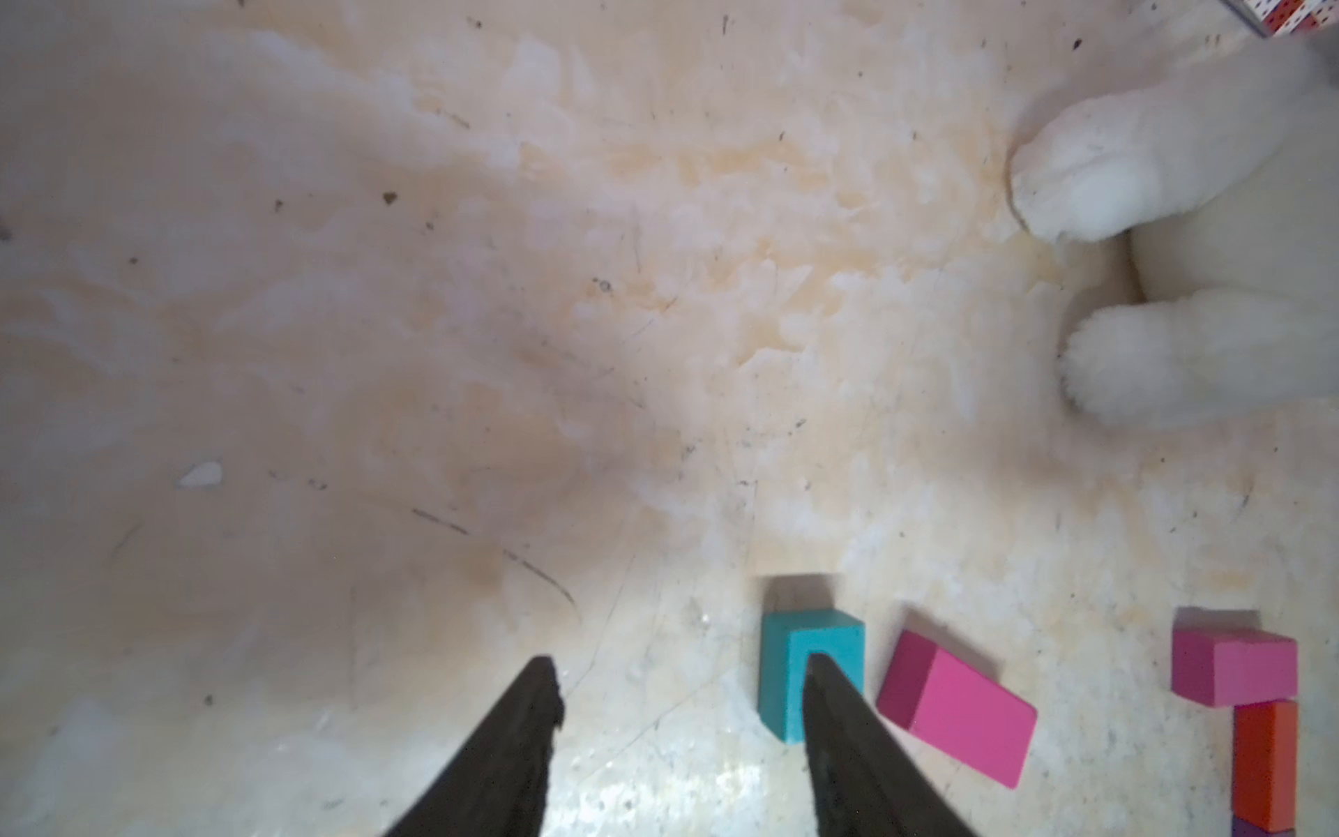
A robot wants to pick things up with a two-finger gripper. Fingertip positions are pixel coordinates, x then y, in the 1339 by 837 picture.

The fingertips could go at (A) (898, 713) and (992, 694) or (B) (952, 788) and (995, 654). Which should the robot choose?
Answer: B

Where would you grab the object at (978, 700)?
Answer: [[927, 778], [972, 635]]

